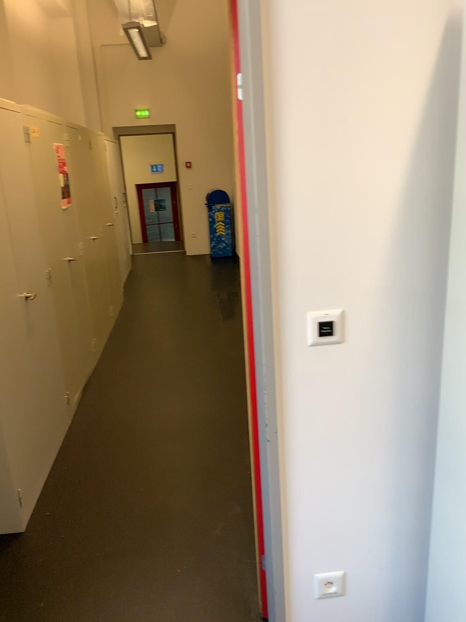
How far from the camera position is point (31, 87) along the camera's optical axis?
14.5 feet

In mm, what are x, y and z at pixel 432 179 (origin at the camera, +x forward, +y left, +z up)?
(1231, -477, 296)

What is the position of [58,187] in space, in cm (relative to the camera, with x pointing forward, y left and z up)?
(340, 114, 77)

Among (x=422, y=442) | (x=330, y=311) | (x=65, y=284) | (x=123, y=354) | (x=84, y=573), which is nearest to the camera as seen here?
(x=330, y=311)

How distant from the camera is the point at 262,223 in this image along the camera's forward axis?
1224mm

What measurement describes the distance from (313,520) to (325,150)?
3.29ft

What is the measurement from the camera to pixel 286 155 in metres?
1.19

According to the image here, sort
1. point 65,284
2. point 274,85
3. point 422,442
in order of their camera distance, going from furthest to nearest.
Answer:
point 65,284, point 422,442, point 274,85

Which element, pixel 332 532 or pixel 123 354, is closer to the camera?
pixel 332 532

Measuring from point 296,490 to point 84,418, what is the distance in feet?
7.27

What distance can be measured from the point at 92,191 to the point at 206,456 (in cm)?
291

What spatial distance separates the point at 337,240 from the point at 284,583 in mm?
995

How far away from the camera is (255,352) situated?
4.93 feet

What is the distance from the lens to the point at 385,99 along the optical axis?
117 cm

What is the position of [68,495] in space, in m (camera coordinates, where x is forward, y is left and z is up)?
(2.55, 0.81, -0.94)

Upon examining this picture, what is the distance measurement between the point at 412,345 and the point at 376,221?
0.34 metres

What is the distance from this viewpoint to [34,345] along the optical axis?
104 inches

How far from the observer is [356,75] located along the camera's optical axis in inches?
45.3

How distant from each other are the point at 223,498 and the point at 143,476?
0.47m

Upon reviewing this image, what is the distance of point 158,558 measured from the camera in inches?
83.3

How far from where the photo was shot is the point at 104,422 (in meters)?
3.26

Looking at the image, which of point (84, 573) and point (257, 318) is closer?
point (257, 318)

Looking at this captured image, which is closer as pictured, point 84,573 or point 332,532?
point 332,532
